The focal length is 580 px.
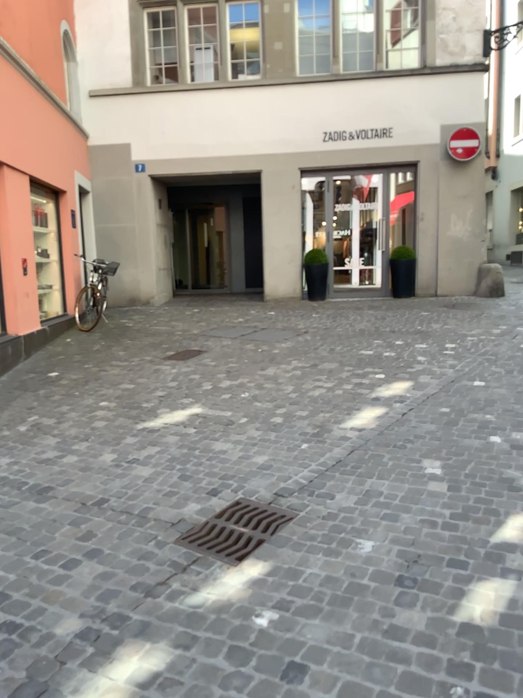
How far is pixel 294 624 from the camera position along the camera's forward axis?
2053mm

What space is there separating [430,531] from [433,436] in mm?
1232

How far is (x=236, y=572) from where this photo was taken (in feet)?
7.91

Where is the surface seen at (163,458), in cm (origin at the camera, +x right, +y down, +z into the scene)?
(-63, 71, 368)

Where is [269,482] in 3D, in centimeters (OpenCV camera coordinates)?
(4, 77, 327)

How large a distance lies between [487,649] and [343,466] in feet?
5.21

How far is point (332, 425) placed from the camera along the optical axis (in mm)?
4113

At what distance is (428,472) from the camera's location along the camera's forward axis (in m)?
3.25

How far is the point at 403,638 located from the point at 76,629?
3.80 ft

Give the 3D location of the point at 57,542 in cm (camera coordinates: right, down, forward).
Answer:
(-97, 92, 272)

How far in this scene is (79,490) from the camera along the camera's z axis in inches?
129

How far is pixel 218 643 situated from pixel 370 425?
2330 mm

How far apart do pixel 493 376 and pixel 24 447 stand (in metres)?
3.78

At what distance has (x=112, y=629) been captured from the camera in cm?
208

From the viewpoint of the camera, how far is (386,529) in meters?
2.68

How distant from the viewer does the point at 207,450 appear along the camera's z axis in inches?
149

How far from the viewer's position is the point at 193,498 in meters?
3.12

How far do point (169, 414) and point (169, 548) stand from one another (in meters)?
1.94
